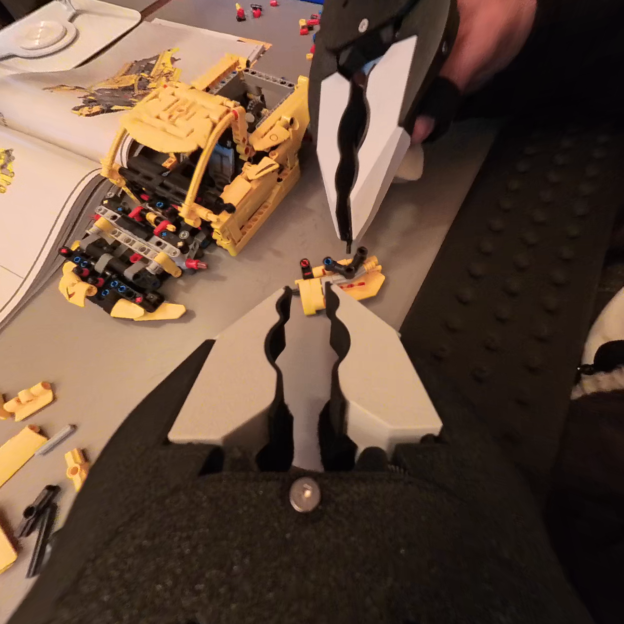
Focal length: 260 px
Say which is nearer to the lens: pixel (109, 329) or pixel (391, 468). pixel (391, 468)
Say which is nearer to the lens: pixel (53, 193) or pixel (337, 11). pixel (337, 11)
Say which is nearer to the lens: pixel (332, 253) or pixel (244, 393). pixel (244, 393)
how far is pixel (337, 11) from pixel (109, 329) in real life
Use cm. No need to be exact. Digits only. 26
Distance between pixel (391, 468) and pixel (332, 253) please
Use cm. No need to be exact. Digits only. 17
I want to know how far pixel (268, 206) is from the camera. Use cm. No need to be exact. Digits only. 22
Pixel (53, 193) and pixel (244, 393): distance, in cm? No need to be exact. Digits only. 27
